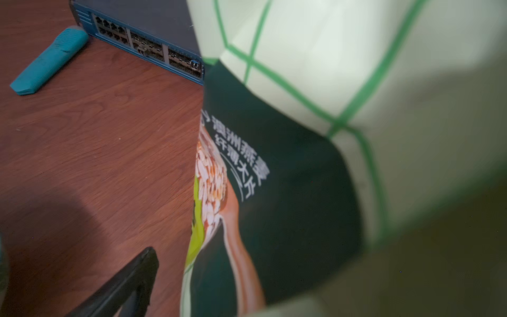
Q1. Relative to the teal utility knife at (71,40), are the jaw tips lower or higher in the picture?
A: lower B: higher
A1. A

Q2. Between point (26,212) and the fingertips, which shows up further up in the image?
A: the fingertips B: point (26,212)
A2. B

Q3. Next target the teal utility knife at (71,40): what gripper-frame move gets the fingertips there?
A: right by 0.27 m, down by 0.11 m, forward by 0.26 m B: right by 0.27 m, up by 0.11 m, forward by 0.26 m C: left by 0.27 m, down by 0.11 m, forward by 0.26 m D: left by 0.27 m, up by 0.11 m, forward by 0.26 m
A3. D

